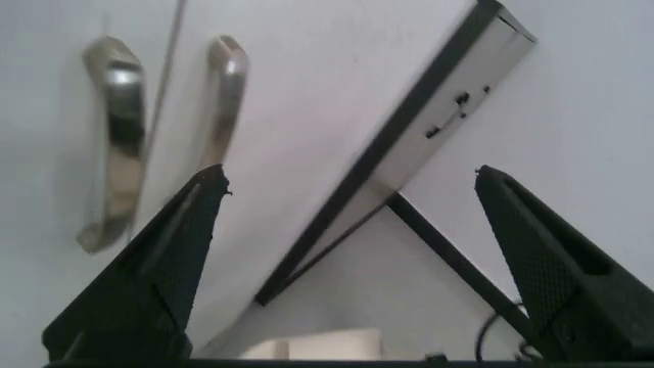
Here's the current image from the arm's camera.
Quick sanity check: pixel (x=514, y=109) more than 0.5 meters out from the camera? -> yes
